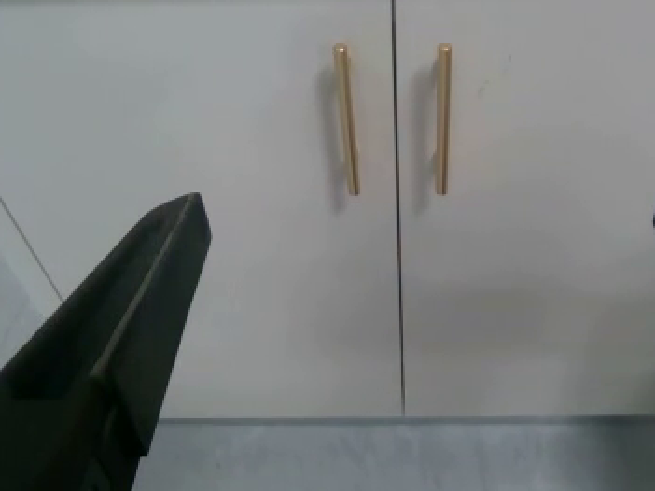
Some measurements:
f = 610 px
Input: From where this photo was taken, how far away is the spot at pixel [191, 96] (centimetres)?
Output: around 52.0 centimetres
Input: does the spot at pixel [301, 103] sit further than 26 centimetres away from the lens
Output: yes
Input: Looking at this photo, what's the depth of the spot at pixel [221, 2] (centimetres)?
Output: around 45.5 centimetres
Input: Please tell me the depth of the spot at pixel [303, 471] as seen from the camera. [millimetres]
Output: around 985 millimetres
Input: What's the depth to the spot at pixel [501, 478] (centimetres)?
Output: around 92.9 centimetres
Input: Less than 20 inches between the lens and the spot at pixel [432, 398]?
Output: no
